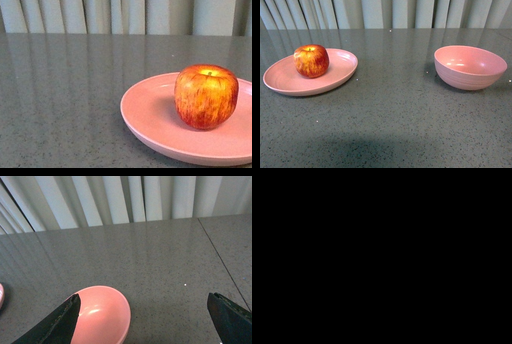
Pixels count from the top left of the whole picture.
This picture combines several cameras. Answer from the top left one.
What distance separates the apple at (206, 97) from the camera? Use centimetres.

30.2 cm.

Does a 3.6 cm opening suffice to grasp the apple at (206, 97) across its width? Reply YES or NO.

NO.

